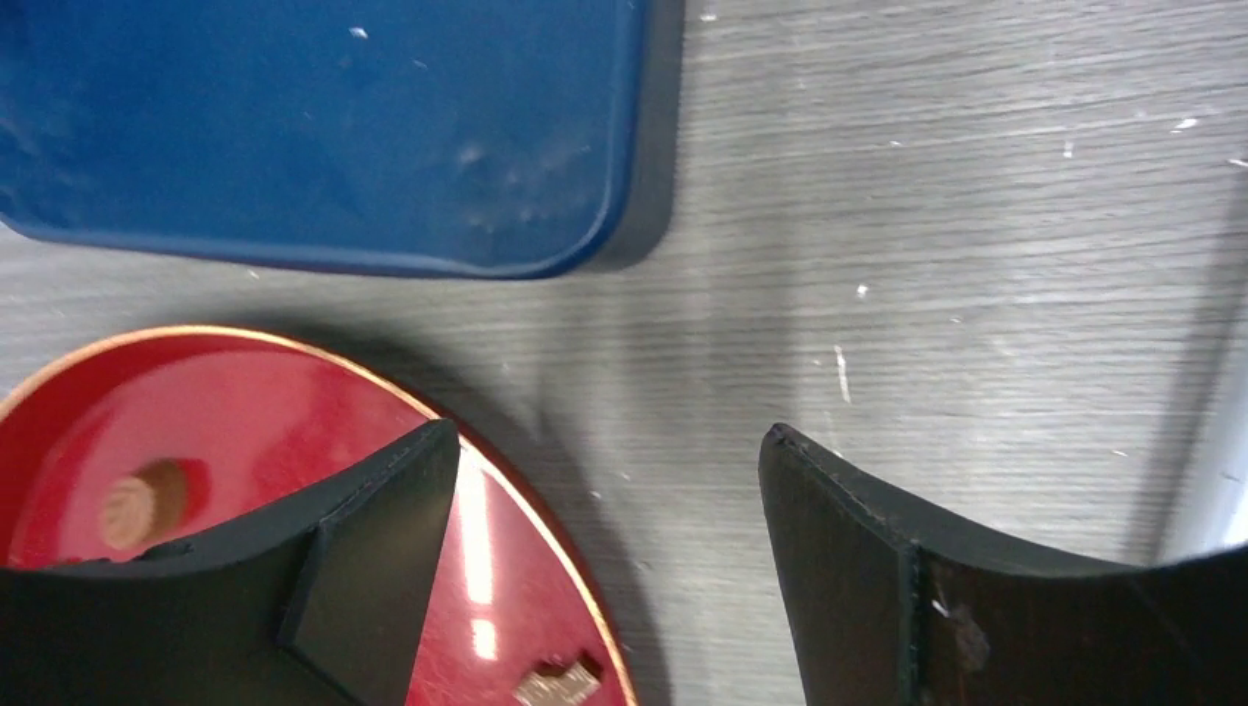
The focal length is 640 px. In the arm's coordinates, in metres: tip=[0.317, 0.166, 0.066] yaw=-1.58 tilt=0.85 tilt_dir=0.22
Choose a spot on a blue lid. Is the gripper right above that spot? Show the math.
Blue lid: pixel (356, 136)
Where the gripper would land: (648, 409)
Offset right in the picture ≈ -0.055 m
Offset up in the picture ≈ 0.071 m
Picture right, in the arm's axes = (cos(yaw), sin(yaw)) = (cos(-1.58), sin(-1.58)) = (-0.009, -1.000)
Picture up, in the arm's axes = (-sin(yaw), cos(yaw)) = (1.000, -0.009)
Move = offset right × picture right + offset up × picture up = -0.055 × (-0.009, -1.000) + 0.071 × (1.000, -0.009) = (0.071, 0.054) m
New position = tip + move = (0.317, 0.166) + (0.071, 0.054) = (0.388, 0.220) m
Distance to move = √(0.071² + 0.054²) = 0.089 m
Lined up (within 0.02 m)? 0.089 ≥ 0.02, so no
